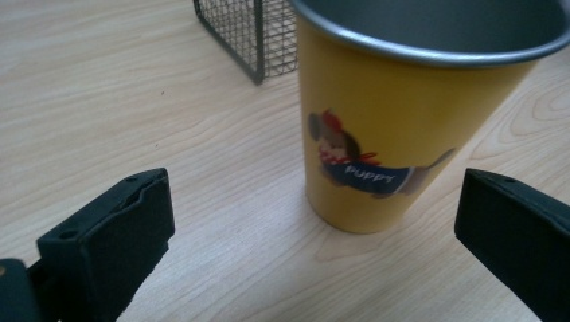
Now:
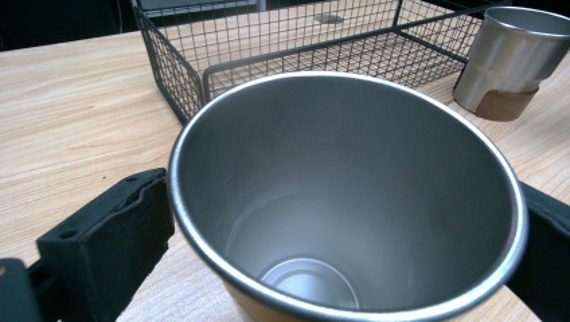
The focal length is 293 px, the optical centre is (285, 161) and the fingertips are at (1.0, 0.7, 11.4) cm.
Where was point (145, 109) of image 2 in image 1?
[189, 37]
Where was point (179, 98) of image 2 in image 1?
[220, 27]
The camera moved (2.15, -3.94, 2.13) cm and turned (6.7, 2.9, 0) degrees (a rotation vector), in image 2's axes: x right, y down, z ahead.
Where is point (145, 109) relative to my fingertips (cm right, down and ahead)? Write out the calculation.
In image 1: (189, 37)
Lens distortion: small
Without the rotation = (189, 37) rotated by (-6.7, -2.9, 0) degrees = (177, 74)
Shift in y = 74 - 109 = -35 px
Pixels from centre = 74 - 161 = -87 px
Depth = (focal length * move down - pixels from centre * move ahead) / shift = (293 * (-3.94) - (-87) * 2.13) / (-35) = (-1154.42 - (-185.31)) / (-35) = -969.11 / (-35) = 27.7 cm
Right of the camera = (x - centre x) * depth / focal length = (145 - 285) * 27.7 / 293 = -13.2 cm
Down from the camera = (y - centre y) * depth / focal length = (109 - 161) * 27.7 / 293 = -4.9 cm
From the fingertips = (right, down, depth) - fingertips = (-13.2, -4.9, 27.7) - (1.0, 0.7, 11.4) = (-14.2, -5.6, 16.3) cm
Between the fingers? no
